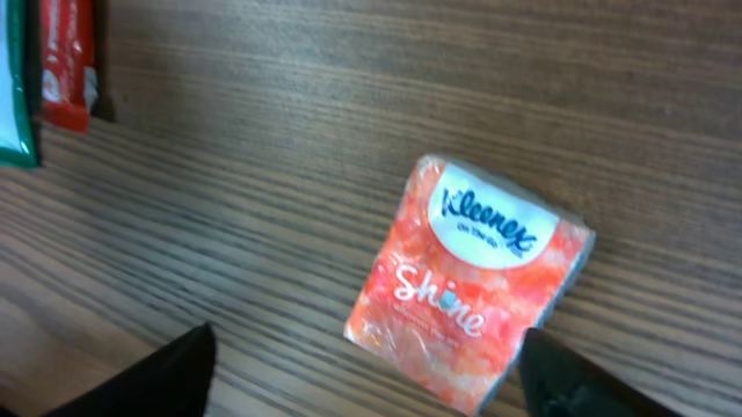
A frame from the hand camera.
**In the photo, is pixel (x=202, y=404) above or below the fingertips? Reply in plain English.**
Pixel (x=202, y=404) appears below the fingertips in the photo.

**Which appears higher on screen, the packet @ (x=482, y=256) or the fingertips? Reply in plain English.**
In the image, the packet @ (x=482, y=256) appears higher than the fingertips.

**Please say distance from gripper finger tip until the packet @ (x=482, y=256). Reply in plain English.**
It measures 45mm.

